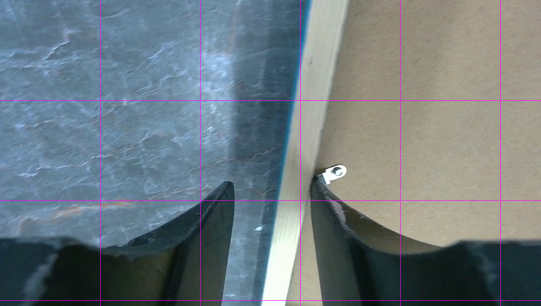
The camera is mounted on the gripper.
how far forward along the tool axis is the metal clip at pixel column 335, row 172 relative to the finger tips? 1.1 cm
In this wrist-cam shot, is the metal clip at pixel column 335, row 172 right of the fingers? yes
